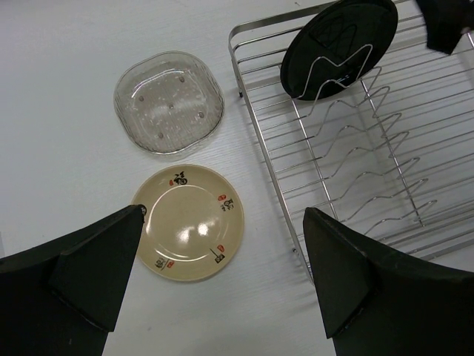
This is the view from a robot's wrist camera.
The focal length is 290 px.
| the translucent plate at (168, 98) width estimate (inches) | 5.8 |
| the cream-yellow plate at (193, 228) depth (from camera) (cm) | 39.1 |
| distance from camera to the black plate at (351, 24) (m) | 0.321 |
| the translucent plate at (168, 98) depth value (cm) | 42.1 |
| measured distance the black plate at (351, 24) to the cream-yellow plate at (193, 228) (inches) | 12.2 |
